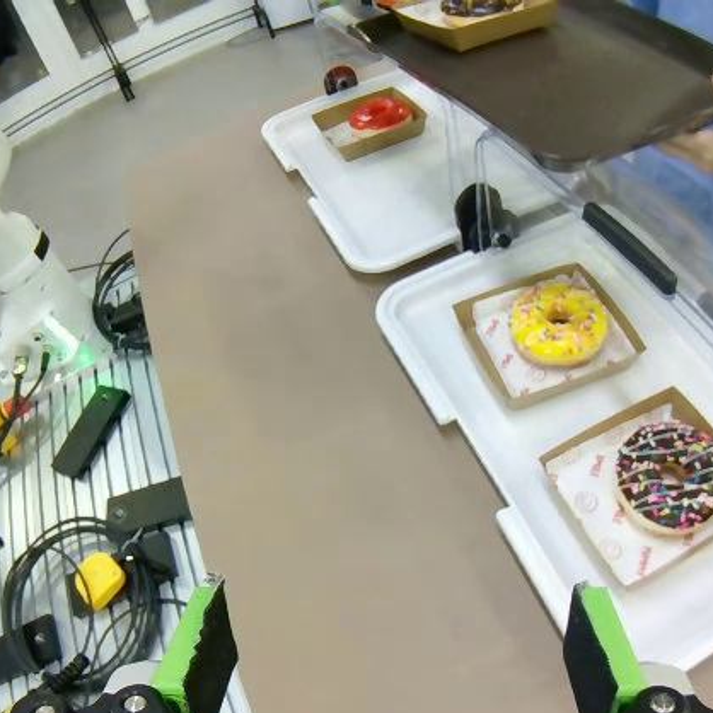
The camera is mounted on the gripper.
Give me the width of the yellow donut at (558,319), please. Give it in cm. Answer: 9.2 cm
